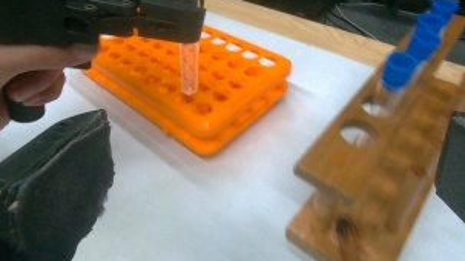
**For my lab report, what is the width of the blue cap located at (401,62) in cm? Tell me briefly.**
Looks like 1.5 cm.

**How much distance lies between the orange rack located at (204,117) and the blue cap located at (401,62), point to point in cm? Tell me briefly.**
Looks like 14.8 cm.

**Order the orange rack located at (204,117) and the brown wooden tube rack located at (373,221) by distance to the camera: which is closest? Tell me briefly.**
The brown wooden tube rack, it seems.

